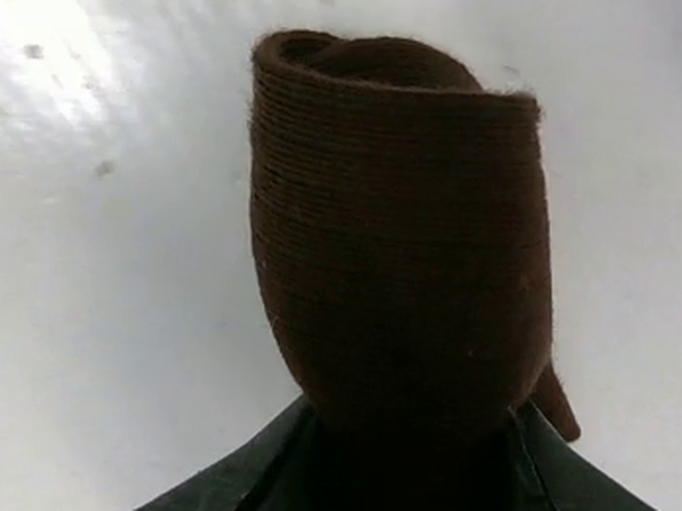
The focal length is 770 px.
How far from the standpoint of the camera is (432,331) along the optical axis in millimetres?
108

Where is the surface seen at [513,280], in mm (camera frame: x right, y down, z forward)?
(25, 4, 108)

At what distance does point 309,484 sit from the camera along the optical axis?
11.4cm

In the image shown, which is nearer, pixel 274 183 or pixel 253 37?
pixel 274 183

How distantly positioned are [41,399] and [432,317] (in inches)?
3.56

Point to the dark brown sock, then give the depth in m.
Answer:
[399,307], 0.107 m

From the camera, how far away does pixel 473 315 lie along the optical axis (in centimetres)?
10.7

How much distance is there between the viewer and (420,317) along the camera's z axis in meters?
0.107

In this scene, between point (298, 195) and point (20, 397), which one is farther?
point (20, 397)

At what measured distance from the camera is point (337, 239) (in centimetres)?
10.5

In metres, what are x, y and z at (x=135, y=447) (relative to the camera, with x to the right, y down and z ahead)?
(-0.042, 0.040, 0.161)

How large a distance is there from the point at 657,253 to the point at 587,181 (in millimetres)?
22

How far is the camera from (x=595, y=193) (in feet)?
0.489

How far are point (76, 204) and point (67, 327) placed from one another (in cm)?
2.4

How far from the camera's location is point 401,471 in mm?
118

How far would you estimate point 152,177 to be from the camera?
14.7 centimetres
